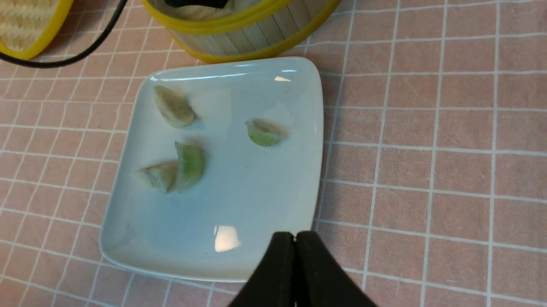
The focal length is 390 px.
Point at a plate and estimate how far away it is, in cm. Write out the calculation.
Position in the image: (239, 200)
Edge pixels: (203, 280), (222, 64)
Size in pixels = √((222 - 203)² + (280 - 64)²) = 217 px
Actual size ≈ 23.6 cm
Distance = focal length × actual size / size in pixels = 390 × 23.6 / 217 = 42.4 cm
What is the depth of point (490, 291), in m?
0.293
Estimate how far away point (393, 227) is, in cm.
33.4
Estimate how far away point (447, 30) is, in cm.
38.3
